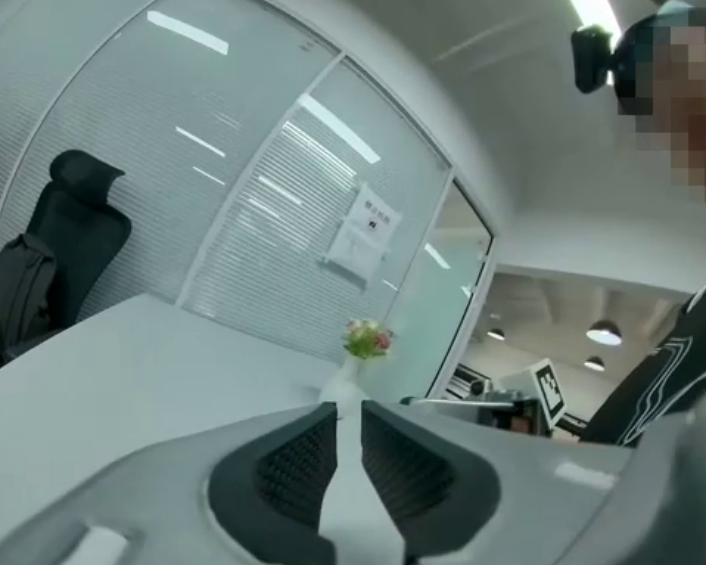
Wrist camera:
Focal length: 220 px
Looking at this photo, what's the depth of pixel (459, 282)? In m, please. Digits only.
1.91
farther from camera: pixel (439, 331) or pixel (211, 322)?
pixel (439, 331)
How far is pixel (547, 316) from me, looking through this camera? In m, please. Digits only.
4.35
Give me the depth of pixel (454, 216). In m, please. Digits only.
1.77
